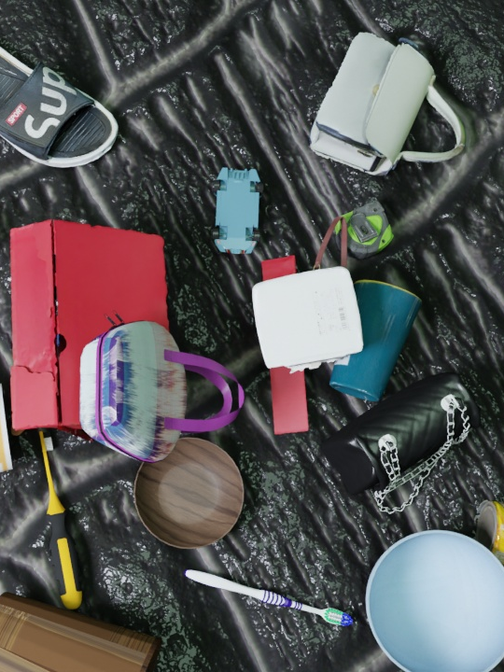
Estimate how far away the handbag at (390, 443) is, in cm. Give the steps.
Edge pixels: (345, 489), (473, 401)
Physical span across the line of sight ≈ 16.4 cm
Span in the image = √((473 − 345)² + (489 − 401)²) = 155 px
Focal length ≈ 860 px
Distance from the camera = focal length × physical span / span in the image = 860 × 16.4 / 155 = 91.0 cm
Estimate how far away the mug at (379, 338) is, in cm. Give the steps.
Edge pixels: (391, 284), (354, 397)
Physical span across the line of sight ≈ 13.4 cm
Span in the image = √((391 − 354)² + (397 − 284)²) = 119 px
Distance from the camera = focal length × physical span / span in the image = 860 × 13.4 / 119 = 96.8 cm
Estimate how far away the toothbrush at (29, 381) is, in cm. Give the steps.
Edge pixels: (56, 335), (49, 427)
Physical span across the line of sight ≈ 10.6 cm
Span in the image = √((56 − 49)² + (427 − 335)²) = 92 px
Distance from the camera = focal length × physical span / span in the image = 860 × 10.6 / 92 = 99.1 cm
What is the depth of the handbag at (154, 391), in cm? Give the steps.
Edge pixels: (79, 391), (244, 392)
Physical span across the line of sight ≈ 16.4 cm
Span in the image = √((244 − 79)² + (392 − 391)²) = 165 px
Distance from the camera = focal length × physical span / span in the image = 860 × 16.4 / 165 = 85.5 cm
